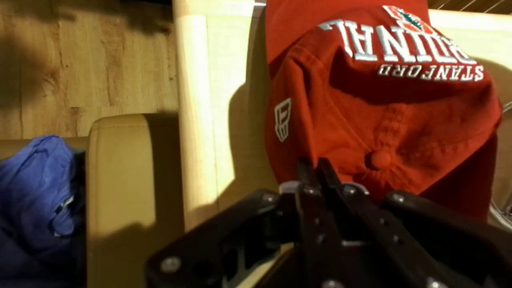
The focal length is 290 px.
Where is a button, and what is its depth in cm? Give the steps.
Pixel: (381, 156)
Opposite edges: (370, 160), (390, 160)
Span in pixels = 390 − 370 = 20 px
Physical span ≈ 1.4 cm
Depth = focal length × physical span ÷ span in pixels = 290 × 1.4 ÷ 20 = 20.3 cm
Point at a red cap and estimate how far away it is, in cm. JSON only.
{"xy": [385, 103], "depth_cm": 19.7}
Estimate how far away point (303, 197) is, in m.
0.122
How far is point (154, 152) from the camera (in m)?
0.288
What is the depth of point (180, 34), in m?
0.230
